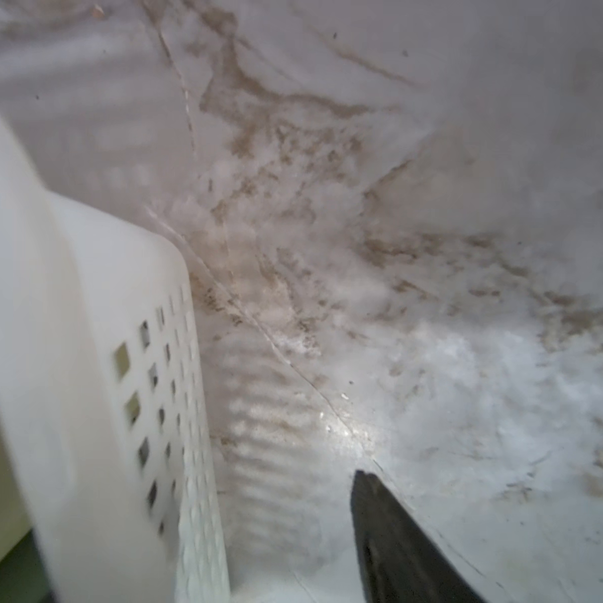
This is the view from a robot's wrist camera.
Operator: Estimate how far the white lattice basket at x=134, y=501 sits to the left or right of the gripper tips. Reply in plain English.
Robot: The horizontal offset in the image from the tool tip to the white lattice basket is 2.3 cm to the left.
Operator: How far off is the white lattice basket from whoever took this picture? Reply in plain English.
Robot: The white lattice basket is at a depth of 6.0 cm.
